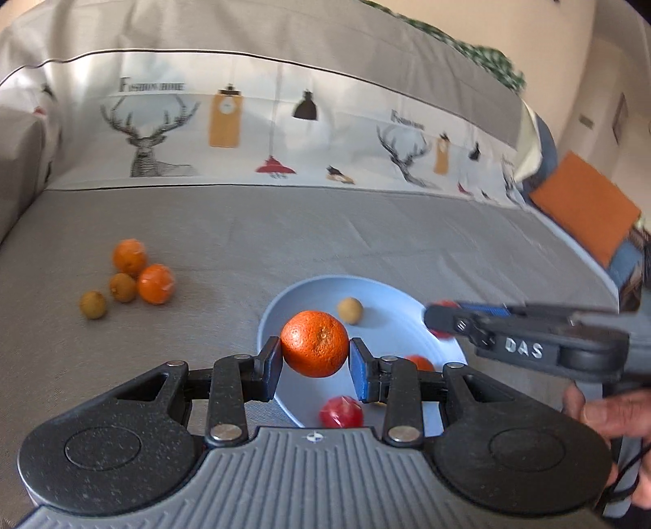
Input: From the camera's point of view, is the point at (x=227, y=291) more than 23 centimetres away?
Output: Yes
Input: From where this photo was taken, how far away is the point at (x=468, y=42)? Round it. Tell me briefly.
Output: Along the camera's viewing axis, the point at (x=468, y=42) is 76 centimetres out.
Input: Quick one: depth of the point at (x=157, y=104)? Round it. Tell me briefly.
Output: Relative to the camera, the point at (x=157, y=104) sits at a depth of 45 centimetres.
